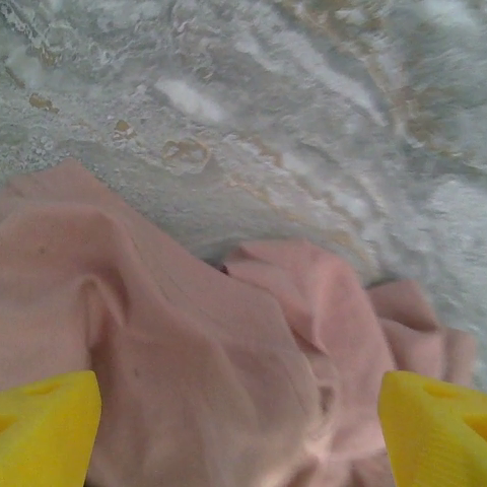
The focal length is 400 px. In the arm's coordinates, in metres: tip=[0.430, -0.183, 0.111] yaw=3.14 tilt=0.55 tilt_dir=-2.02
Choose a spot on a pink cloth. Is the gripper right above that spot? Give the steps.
Pink cloth: at (247, 337)
Where the gripper would land: (188, 330)
Offset right in the image: about 0.011 m
Offset up in the image: about 0.006 m
Image right, in the arm's axes = (cos(yaw), sin(yaw)) = (cos(3.14), sin(3.14)) = (-1.000, 0.002)
Image up, in the arm's axes = (-sin(yaw), cos(yaw)) = (-0.002, -1.000)
Move = offset right * image right + offset up * image up = 0.011 * (-1.000, 0.002) + 0.006 * (-0.002, -1.000) = (-0.011, -0.006) m
Goal = tip + move = (0.430, -0.183) + (-0.011, -0.006) = (0.419, -0.189) m
Length of the move = sqrt((-0.011)^2 + (-0.006)^2) = 0.013 m
Lined up (within 0.02 m)? 0.013 < 0.02, so yes
